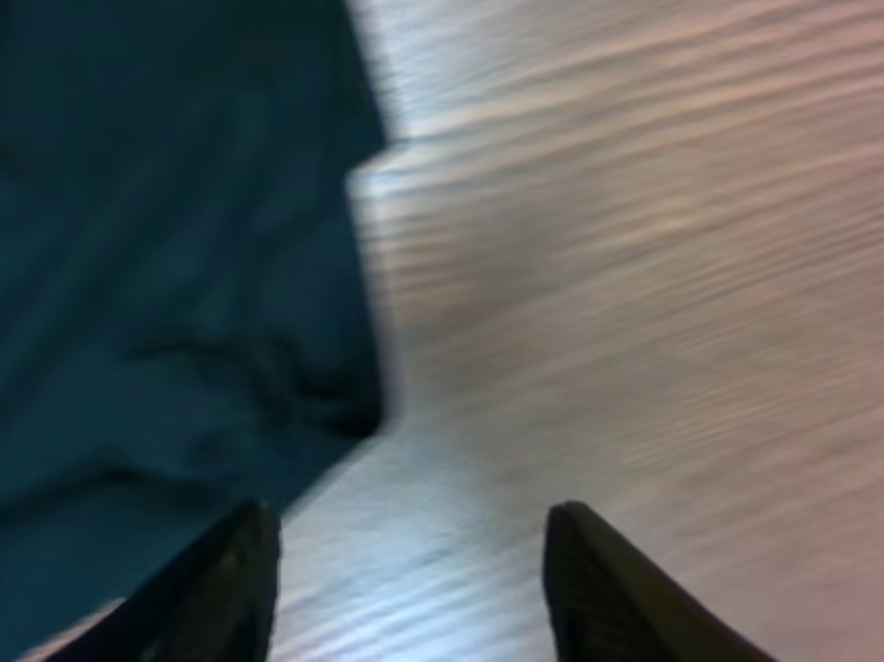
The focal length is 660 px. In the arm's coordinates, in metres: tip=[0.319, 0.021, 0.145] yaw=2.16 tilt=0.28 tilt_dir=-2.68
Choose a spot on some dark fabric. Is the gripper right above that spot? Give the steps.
Dark fabric: at (74, 123)
Where the gripper would land: (397, 322)
Error right in the picture ≈ -0.117 m
Error up in the picture ≈ 0.073 m
Picture right, in the arm's axes = (cos(yaw), sin(yaw)) = (cos(2.16), sin(2.16)) = (-0.556, 0.831)
Picture up, in the arm's axes = (-sin(yaw), cos(yaw)) = (-0.831, -0.556)
Move = error right · picture right + error up · picture up = -0.117 · (-0.556, 0.831) + 0.073 · (-0.831, -0.556) = (0.004, -0.138) m
Target = tip + move = (0.319, 0.021) + (0.004, -0.138) = (0.323, -0.117) m
Length of the move = √(0.004² + (-0.138)²) = 0.138 m
Lined up (within 0.02 m)? 0.138 ≥ 0.02, so no
